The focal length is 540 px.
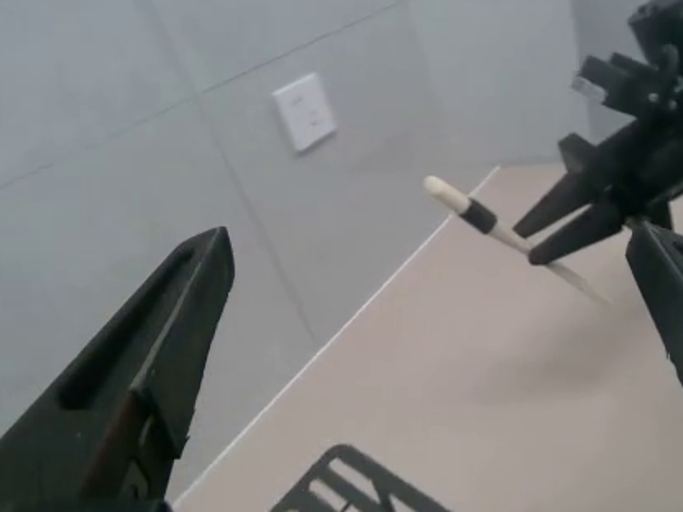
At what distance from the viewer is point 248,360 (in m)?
0.731

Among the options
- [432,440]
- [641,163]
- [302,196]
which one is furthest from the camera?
[302,196]

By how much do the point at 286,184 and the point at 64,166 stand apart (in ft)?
0.941

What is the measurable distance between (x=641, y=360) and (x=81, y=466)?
0.629 meters

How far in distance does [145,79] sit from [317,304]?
0.383 m

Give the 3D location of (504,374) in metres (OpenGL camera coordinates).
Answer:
(0.200, -0.146, -0.639)

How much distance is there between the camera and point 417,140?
100.1 cm

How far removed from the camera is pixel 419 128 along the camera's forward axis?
1002 millimetres

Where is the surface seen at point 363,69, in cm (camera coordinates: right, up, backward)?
(3.7, 30.6, -88.6)

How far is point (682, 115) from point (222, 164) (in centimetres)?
51.1

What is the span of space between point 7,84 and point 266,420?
48.8 cm

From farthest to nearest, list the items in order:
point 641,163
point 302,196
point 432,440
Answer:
point 302,196 → point 432,440 → point 641,163

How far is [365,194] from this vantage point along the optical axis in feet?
2.949

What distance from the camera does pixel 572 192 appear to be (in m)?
0.424

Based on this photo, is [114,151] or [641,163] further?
[114,151]

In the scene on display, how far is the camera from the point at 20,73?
53.2 centimetres

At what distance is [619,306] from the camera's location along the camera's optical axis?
0.662 m

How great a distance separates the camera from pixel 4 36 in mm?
521

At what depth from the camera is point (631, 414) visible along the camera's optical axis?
518mm

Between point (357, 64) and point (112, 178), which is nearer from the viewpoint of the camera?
point (112, 178)

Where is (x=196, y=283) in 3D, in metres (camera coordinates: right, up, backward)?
(-0.028, -0.005, -0.107)

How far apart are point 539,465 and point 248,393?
1.279 feet

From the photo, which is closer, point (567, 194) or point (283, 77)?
point (567, 194)
